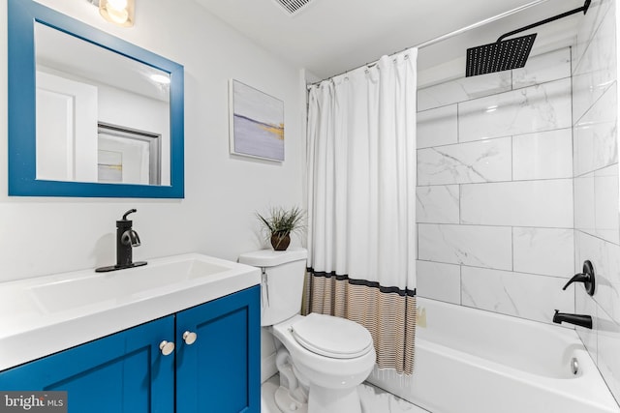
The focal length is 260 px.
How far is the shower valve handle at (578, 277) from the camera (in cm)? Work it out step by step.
Endpoints: (589, 260), (589, 295)
True size ≈ 17.5 cm
Apparent size = 295 − 260 = 35 px
Distance from the camera = focal length × true size ÷ apparent size = 260 × 17.5 ÷ 35 = 130.0 cm
